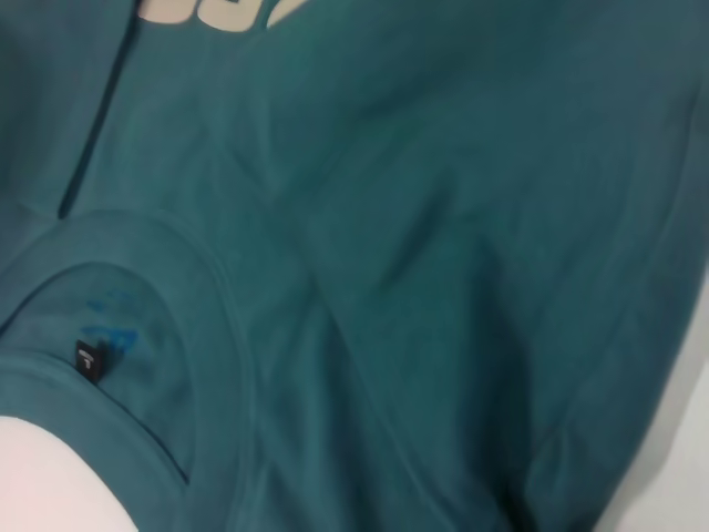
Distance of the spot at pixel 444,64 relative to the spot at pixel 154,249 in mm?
~139 mm.
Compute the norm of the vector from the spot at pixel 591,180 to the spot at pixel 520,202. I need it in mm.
~21 mm.
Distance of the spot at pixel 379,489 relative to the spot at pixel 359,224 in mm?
~86 mm.
